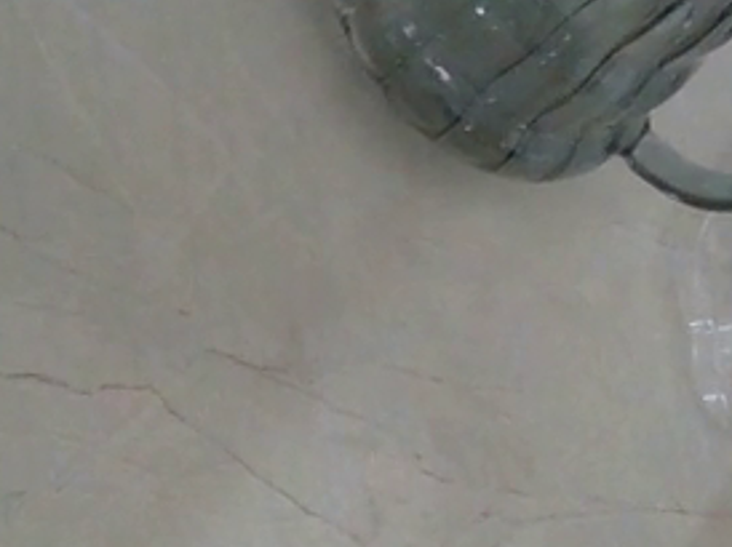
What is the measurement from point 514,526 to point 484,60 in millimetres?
113

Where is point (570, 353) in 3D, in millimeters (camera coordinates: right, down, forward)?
(56, 22, 282)

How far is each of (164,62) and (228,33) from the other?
0.060 feet

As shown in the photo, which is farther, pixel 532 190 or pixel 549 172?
pixel 532 190

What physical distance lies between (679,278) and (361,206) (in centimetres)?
11.6

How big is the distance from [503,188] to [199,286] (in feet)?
0.310

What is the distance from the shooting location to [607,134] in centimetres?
26.3

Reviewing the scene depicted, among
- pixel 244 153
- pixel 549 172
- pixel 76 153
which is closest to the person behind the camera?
pixel 76 153

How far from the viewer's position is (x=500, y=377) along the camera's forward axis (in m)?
0.266

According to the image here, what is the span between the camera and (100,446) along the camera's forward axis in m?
0.204

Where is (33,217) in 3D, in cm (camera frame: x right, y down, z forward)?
(-6.3, -1.0, 20.7)

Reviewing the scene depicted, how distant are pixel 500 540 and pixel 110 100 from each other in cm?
13.6

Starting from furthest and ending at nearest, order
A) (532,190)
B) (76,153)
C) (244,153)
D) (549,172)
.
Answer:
(532,190)
(549,172)
(244,153)
(76,153)

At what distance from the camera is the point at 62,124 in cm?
21.4

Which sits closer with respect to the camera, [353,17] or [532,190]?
[353,17]

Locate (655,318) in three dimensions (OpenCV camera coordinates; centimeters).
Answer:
(8.6, 1.3, 30.6)

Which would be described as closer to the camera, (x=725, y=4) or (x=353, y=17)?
(x=725, y=4)

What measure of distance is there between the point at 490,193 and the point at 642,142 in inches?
1.75

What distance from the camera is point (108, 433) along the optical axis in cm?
20.5

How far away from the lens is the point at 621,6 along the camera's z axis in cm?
22.0

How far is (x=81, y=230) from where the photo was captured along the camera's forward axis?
8.32 inches

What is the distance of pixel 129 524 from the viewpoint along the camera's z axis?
0.203 metres

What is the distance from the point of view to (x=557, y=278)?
285 mm
